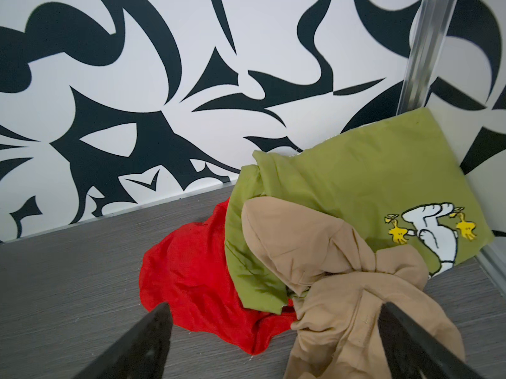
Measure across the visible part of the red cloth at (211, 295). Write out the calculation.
Real size ≈ 22.6 cm
Edge pixels: (173, 231), (244, 350)
Size in pixels = √((244 − 173)² + (350 − 231)²) = 139 px
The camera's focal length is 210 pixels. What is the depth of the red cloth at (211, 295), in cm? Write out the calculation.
Distance = focal length × real size ÷ size in pixels = 210 × 22.6 ÷ 139 = 34.1 cm
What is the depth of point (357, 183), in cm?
37.3
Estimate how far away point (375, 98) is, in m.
0.441
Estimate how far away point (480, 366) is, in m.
0.233
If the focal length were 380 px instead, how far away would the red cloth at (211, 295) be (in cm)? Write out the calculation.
Distance = focal length × real size ÷ size in pixels = 380 × 22.6 ÷ 139 = 61.8 cm
